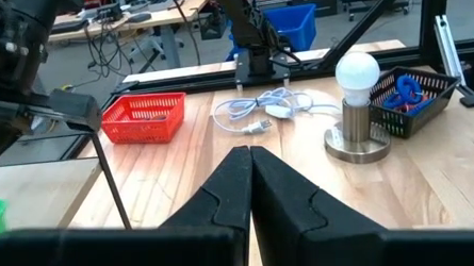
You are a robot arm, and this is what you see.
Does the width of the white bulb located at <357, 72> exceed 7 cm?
No.
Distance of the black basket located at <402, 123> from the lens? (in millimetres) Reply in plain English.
The distance between the lens and the black basket located at <402, 123> is 525 mm.
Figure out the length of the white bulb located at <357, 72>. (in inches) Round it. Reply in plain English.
Measured along its longest side, the white bulb located at <357, 72> is about 3 in.
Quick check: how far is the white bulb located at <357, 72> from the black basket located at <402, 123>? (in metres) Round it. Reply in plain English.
The vector from the white bulb located at <357, 72> to the black basket located at <402, 123> has a length of 0.13 m.
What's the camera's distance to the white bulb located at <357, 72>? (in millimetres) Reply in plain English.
From the viewpoint of this photo, the white bulb located at <357, 72> is 476 mm away.
